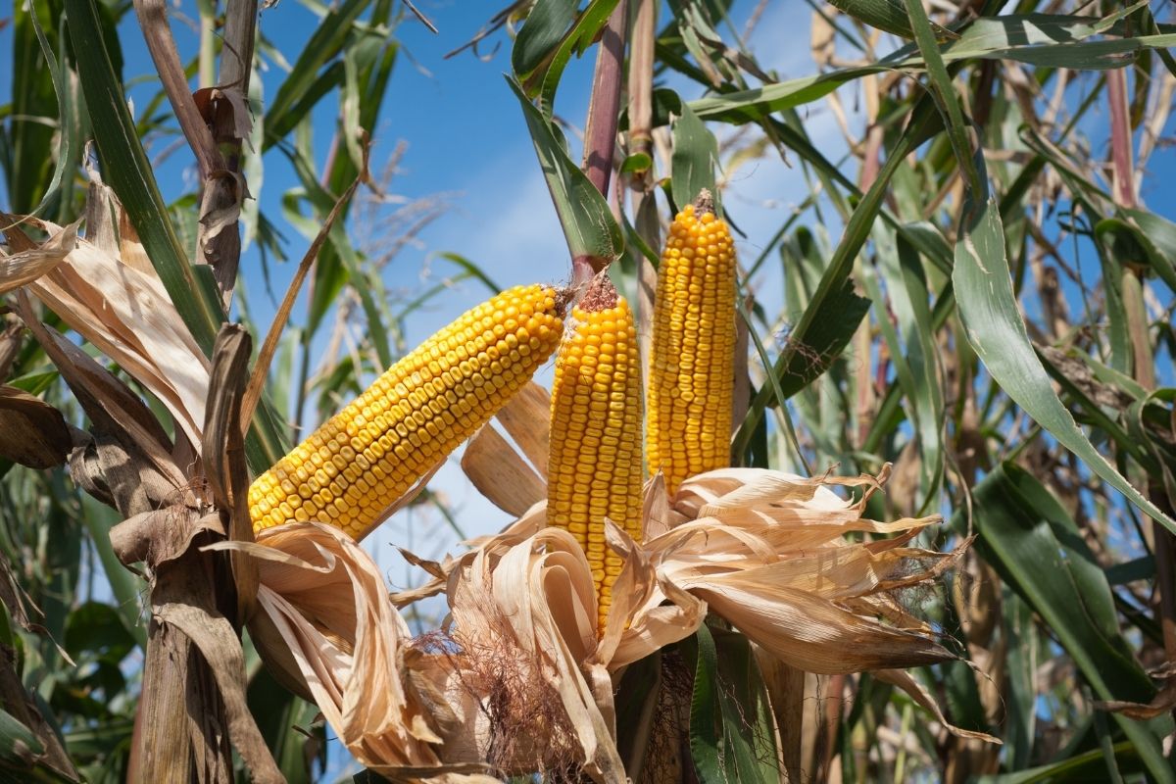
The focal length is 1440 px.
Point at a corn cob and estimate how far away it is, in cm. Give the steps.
Location: (596, 434)
Endpoints: (600, 624), (604, 275)
Size in the image = √((604 - 600)² + (624 - 275)²) = 349 px
True size ≈ 17.8 cm
Distance = focal length · true size / size in the image = 1440 · 17.8 / 349 = 73.4 cm
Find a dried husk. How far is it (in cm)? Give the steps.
Location: (120, 318)
Endpoints: (28, 220), (202, 401)
Size in the image = √((202 - 28)² + (401 - 220)²) = 251 px
True size ≈ 12.9 cm
Distance = focal length · true size / size in the image = 1440 · 12.9 / 251 = 74.0 cm
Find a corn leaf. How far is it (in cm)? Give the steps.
Location: (570, 190)
Endpoints: (512, 80), (608, 259)
Size in the image = √((608 - 512)² + (259 - 80)²) = 203 px
True size ≈ 10.9 cm
Distance = focal length · true size / size in the image = 1440 · 10.9 / 203 = 77.3 cm
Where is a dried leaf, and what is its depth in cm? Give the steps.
Location: (231, 452)
Endpoints: (222, 324), (241, 618)
Size in the image = √((241 - 222)² + (618 - 324)²) = 295 px
True size ≈ 13.4 cm
Distance = focal length · true size / size in the image = 1440 · 13.4 / 295 = 65.4 cm
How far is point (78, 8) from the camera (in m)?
0.713
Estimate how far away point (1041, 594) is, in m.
0.975
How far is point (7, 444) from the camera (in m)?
0.722
